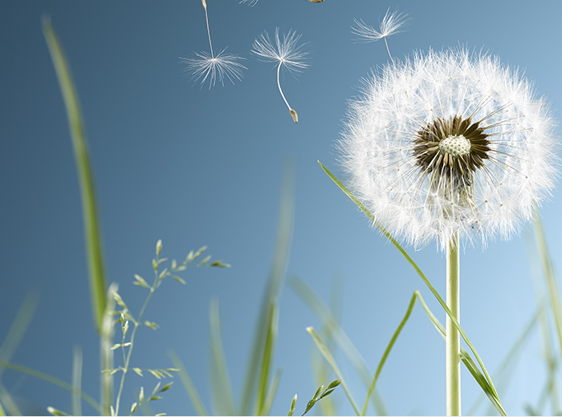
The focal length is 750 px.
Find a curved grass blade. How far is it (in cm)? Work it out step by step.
Position in the image: (81, 173)
Opposite edges: (47, 17), (100, 329)
Apparent size = √((100 − 47)² + (329 − 17)²) = 316 px
True size ≈ 7.5 cm
Depth = focal length × true size / apparent size = 750 × 7.5 / 316 = 17.8 cm
